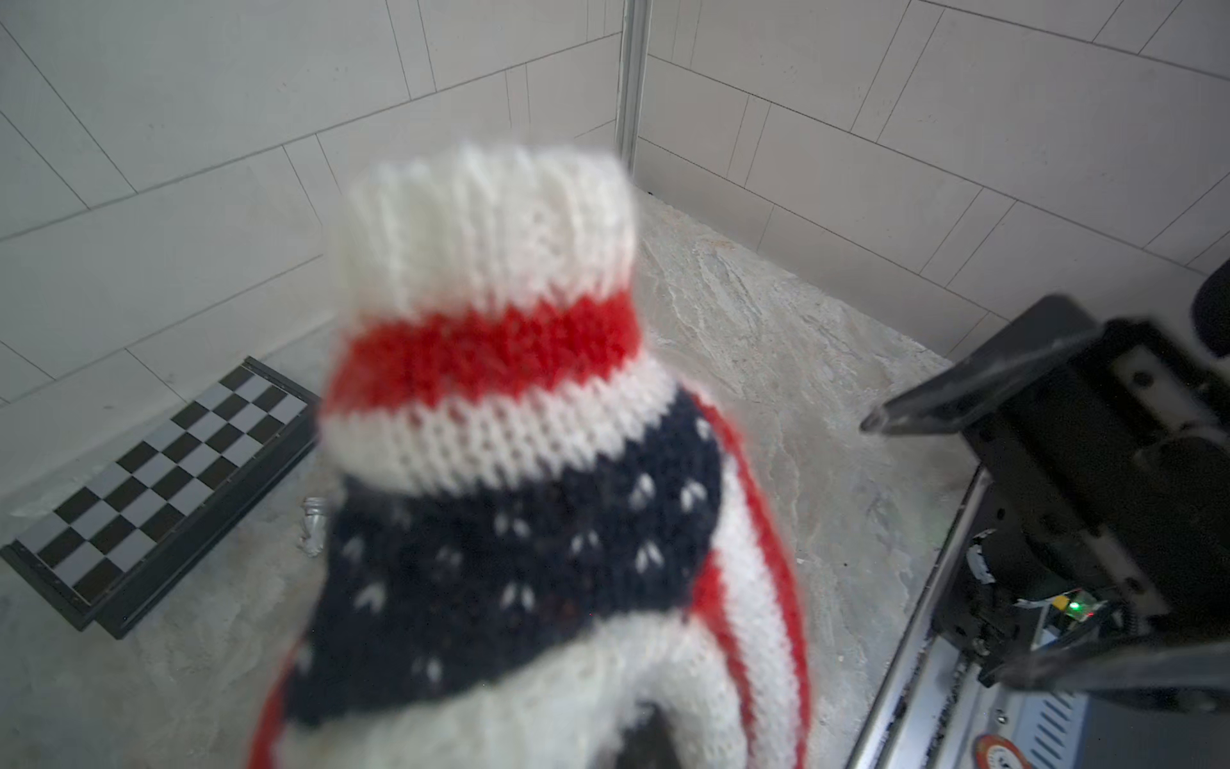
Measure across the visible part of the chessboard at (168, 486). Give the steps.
Physical size: about 12.9 cm
Edge pixels: (131, 448), (219, 538)
Apparent size = sqrt((219 - 131)^2 + (538 - 448)^2) = 126 px
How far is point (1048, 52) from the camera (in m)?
0.441
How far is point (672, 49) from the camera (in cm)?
69.2
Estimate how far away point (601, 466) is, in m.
0.057
